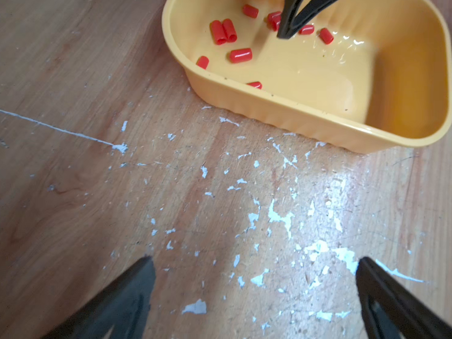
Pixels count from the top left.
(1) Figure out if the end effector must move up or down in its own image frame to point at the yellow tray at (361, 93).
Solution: up
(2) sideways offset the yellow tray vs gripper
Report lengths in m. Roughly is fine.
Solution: 0.13 m to the right
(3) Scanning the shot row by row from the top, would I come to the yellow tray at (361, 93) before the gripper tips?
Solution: yes
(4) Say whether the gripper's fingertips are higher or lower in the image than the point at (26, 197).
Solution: lower
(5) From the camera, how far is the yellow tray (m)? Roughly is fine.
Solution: 0.24 m
